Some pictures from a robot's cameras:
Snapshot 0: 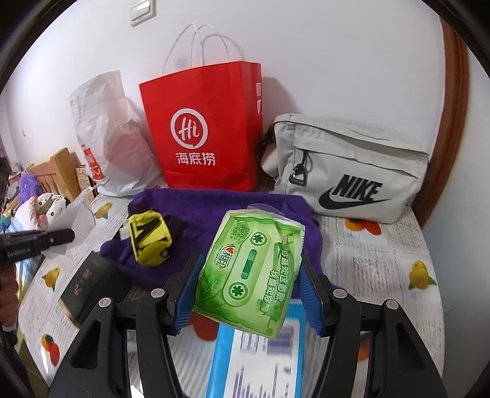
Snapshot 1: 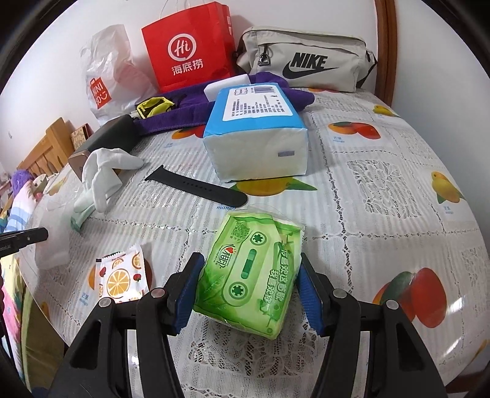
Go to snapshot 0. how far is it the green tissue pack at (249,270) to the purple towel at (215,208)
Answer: roughly 0.284 m
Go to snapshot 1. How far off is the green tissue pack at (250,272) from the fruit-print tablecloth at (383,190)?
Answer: roughly 0.154 m
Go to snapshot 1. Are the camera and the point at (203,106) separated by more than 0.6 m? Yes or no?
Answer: no
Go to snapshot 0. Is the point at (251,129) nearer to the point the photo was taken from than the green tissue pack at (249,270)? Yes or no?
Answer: no
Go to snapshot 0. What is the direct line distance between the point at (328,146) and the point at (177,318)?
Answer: roughly 0.310 m
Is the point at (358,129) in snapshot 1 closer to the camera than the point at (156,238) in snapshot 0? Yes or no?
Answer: yes
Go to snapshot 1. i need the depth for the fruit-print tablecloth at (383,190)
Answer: roughly 0.154 m
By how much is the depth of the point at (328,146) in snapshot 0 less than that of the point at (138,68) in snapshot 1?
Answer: 0.127 m
